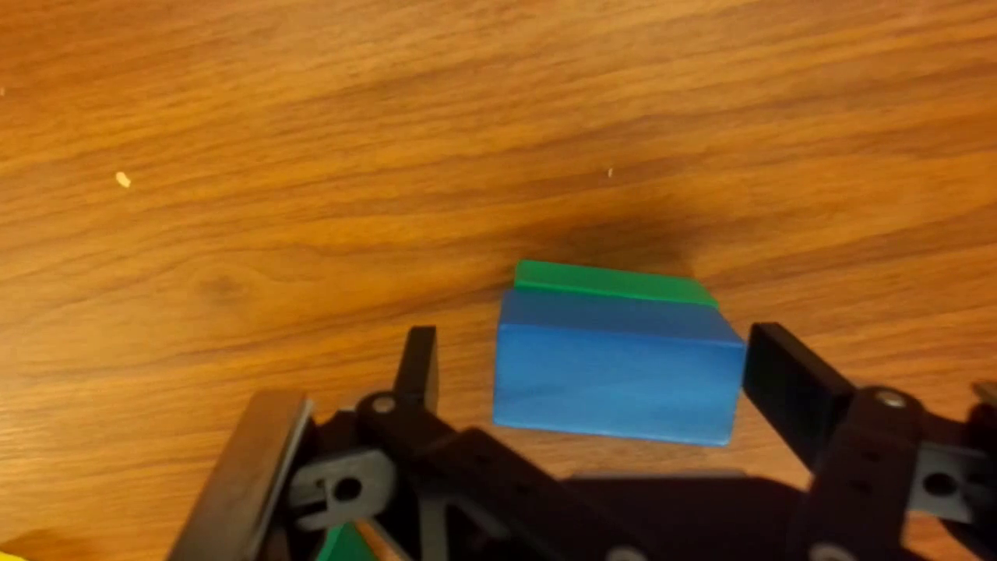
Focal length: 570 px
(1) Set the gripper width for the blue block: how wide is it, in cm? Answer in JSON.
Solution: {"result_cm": 4.0}
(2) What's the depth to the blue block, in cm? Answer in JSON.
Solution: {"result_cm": 15.3}
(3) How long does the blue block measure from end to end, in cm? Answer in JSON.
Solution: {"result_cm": 6.4}
